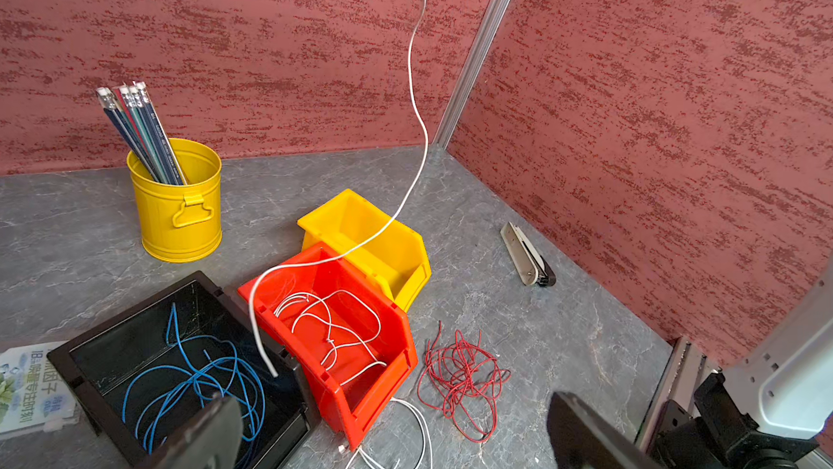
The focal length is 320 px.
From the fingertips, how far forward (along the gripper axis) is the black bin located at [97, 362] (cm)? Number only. 13.2
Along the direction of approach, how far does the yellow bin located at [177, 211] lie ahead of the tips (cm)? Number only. 27.4
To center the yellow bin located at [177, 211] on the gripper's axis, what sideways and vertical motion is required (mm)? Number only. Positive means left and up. 246, -64
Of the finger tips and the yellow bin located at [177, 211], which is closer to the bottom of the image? the finger tips
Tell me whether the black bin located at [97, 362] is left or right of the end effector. left
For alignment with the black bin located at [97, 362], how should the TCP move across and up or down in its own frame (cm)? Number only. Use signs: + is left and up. 24.8, -12.9
